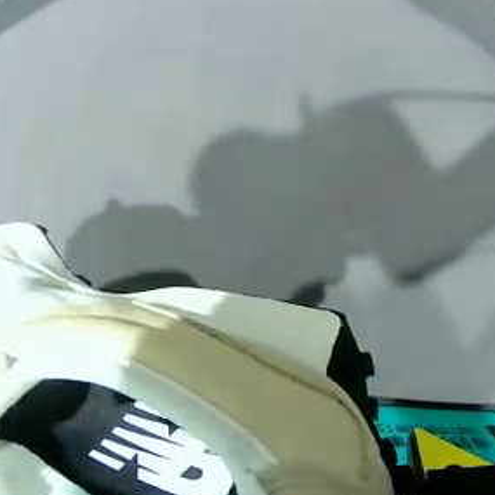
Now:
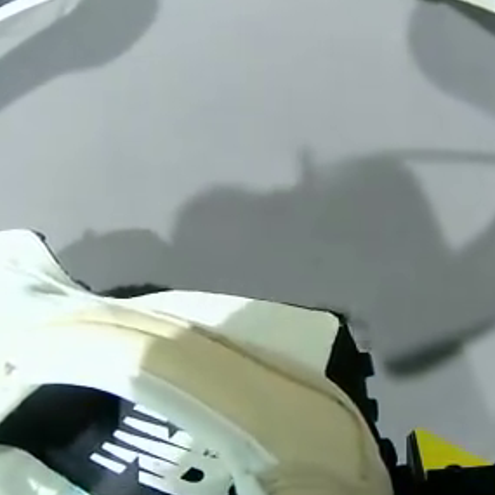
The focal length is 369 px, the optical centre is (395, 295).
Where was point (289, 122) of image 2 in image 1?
[291, 24]
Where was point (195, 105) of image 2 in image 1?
[217, 8]
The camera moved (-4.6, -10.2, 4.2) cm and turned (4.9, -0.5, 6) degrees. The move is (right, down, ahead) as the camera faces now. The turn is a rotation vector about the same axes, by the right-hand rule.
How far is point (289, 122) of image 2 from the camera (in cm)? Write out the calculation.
In image 1: (291, 24)
Lens distortion: too large to triangulate
Estimated depth ≈ 30.0 cm
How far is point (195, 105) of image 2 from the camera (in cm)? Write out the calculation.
In image 1: (217, 8)
Lens distortion: too large to triangulate
Estimated depth ≈ 27.5 cm
